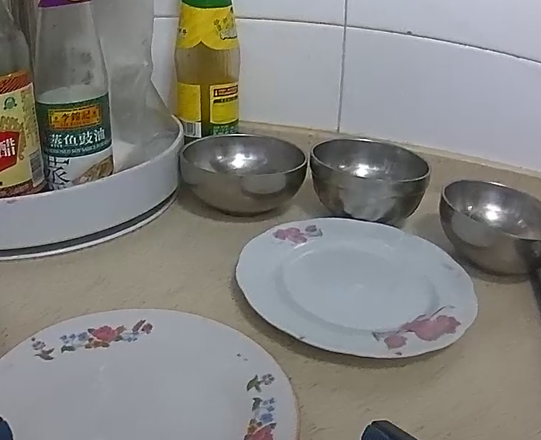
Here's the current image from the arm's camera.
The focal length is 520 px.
Query: Need depth of the bottle rack at [40, 212] from the camera.
Options: 64 centimeters | 38 centimeters | 107 centimeters | 23 centimeters
Result: 38 centimeters
Query: camera to the floral plate at [131, 422] distance pls
Options: 54 centimeters | 25 centimeters
Result: 25 centimeters
Query: Please tell me the depth of point [296, 372] as seen from the camera.
Options: 31 centimeters | 18 centimeters | 10 centimeters | 53 centimeters
Result: 31 centimeters
Query: How far does the camera sit from the desk at [485, 406]?
Options: 113 centimeters | 57 centimeters | 29 centimeters
Result: 29 centimeters
Query: Which is farther out, point [140, 349] or point [88, 21]?
Options: point [88, 21] | point [140, 349]
Result: point [88, 21]
Query: 17 centimeters — is point [209, 264] closer than that to the camera?
Options: No | Yes
Result: No
Query: In this photo, does point [33, 82] lie less than 60 centimeters from the point the shot was taken from?
Options: Yes | No
Result: Yes
Query: Depth comparison between point [69, 329] and point [267, 229]: which is farther?
Options: point [69, 329] | point [267, 229]
Result: point [267, 229]
